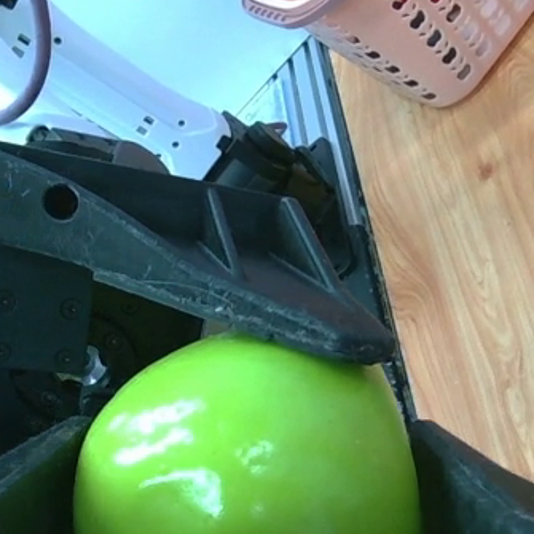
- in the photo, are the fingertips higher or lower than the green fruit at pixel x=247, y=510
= higher
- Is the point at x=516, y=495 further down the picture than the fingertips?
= yes
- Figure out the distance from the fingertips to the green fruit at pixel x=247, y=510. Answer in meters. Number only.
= 0.047
